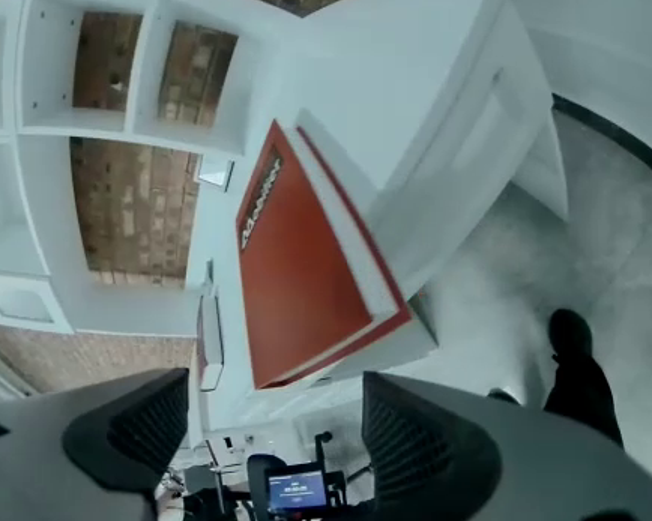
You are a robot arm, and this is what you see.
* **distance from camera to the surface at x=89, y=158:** 44 cm
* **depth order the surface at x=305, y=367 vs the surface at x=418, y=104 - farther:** the surface at x=305, y=367
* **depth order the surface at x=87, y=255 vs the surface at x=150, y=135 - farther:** the surface at x=87, y=255
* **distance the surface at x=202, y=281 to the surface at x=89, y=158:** 64 cm
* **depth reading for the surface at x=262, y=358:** 20 cm
